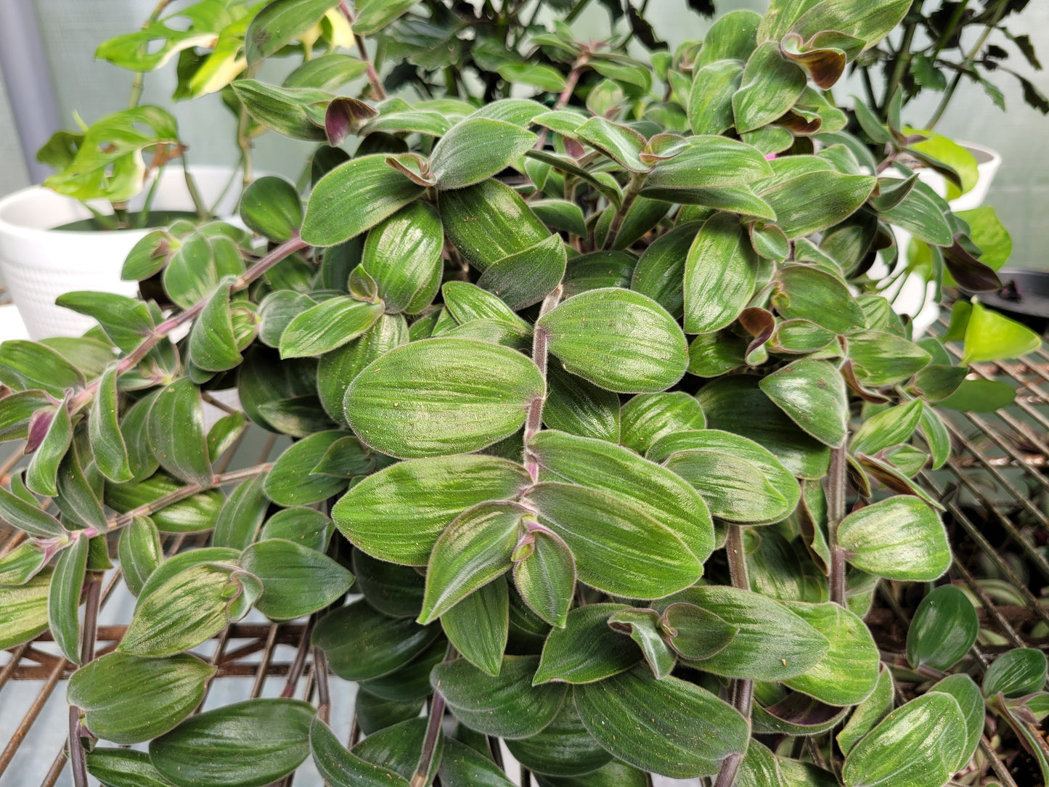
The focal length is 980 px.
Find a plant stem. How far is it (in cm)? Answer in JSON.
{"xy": [189, 316], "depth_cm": 37.2}
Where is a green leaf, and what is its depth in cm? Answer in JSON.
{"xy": [442, 398], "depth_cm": 27.0}
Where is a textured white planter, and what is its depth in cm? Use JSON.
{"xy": [914, 287], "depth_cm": 67.8}
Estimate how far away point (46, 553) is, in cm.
34.6
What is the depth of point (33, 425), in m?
0.355
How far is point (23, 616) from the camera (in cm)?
34.7
